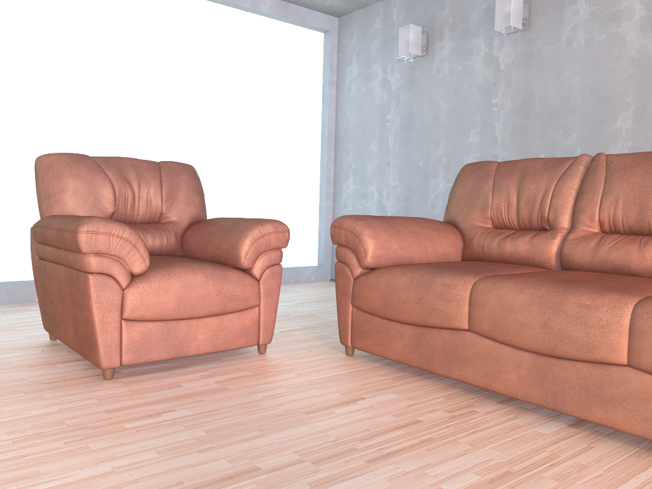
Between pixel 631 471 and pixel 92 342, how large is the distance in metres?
1.84

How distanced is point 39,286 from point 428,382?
184 cm

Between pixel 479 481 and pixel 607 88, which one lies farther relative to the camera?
pixel 607 88

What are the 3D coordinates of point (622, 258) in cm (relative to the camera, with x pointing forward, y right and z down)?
(219, 115, 5)

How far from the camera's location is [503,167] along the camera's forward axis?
113 inches

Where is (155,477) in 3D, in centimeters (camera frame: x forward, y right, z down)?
(140, -42, 58)

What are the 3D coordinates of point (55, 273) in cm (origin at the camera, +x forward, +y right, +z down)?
(240, -115, 12)

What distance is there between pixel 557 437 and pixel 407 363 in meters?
0.69

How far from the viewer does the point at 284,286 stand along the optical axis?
4903 millimetres

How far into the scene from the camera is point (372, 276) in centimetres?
244

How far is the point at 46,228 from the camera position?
2349mm

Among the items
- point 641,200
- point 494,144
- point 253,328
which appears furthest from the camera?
point 494,144

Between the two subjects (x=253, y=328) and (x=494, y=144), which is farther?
(x=494, y=144)

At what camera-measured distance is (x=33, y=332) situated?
115 inches

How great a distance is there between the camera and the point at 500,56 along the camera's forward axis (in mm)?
3935

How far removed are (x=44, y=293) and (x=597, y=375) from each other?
7.61 feet

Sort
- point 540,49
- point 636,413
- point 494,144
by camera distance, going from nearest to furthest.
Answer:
point 636,413 → point 540,49 → point 494,144

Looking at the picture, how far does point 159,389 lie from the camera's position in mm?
2068

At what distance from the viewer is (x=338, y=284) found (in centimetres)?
263

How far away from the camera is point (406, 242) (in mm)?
2616

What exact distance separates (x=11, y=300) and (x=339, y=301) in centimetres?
240

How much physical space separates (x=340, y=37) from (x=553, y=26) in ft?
7.09
